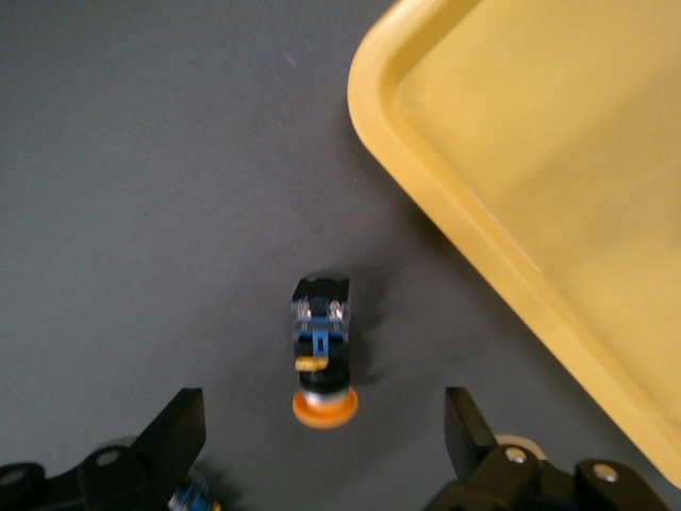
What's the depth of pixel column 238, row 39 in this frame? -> Roughly 21.1 centimeters.
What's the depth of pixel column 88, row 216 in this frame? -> Roughly 23.9 centimeters.
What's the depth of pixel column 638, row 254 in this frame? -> Roughly 23.8 centimeters.
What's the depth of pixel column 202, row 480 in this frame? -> Roughly 29.1 centimeters.
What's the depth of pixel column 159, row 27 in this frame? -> Roughly 21.0 centimeters.
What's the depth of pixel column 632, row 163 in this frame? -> Roughly 22.3 centimeters.
